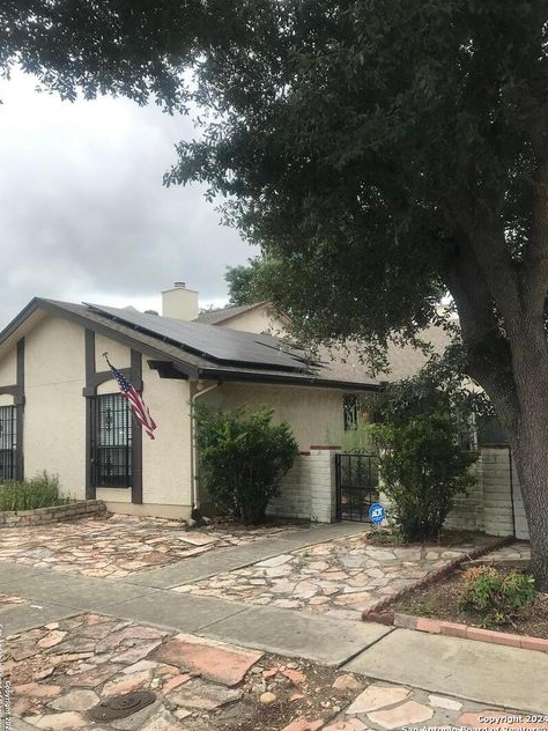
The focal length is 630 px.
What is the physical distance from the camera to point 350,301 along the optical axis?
25.2 ft

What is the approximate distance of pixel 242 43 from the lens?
6124 mm

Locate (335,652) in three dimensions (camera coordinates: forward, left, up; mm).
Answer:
(4610, -455, -2113)

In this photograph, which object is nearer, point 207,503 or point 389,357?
point 207,503

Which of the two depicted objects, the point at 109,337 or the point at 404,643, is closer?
the point at 404,643

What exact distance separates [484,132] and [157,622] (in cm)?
527

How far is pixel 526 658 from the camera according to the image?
173 inches

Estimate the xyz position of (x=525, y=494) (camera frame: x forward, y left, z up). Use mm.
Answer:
(5844, -2343, -1201)

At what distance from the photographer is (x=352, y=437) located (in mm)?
13495

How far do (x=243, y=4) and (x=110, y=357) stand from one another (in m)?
8.11

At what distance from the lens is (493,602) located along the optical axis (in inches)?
201

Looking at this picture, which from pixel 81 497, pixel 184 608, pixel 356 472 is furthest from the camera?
pixel 81 497

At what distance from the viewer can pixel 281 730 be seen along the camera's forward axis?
142 inches

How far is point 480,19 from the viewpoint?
4808 mm

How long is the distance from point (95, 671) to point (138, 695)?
0.58 metres

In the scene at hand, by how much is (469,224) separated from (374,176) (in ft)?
3.29

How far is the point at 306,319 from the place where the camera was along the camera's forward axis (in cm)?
845

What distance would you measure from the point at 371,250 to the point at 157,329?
6.92m

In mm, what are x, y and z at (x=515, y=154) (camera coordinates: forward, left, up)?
(6208, -2385, 2088)

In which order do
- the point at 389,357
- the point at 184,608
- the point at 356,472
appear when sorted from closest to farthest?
the point at 184,608 → the point at 356,472 → the point at 389,357

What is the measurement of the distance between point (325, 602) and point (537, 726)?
2661 mm

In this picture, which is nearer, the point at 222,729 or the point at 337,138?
the point at 222,729

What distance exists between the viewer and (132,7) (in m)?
5.47
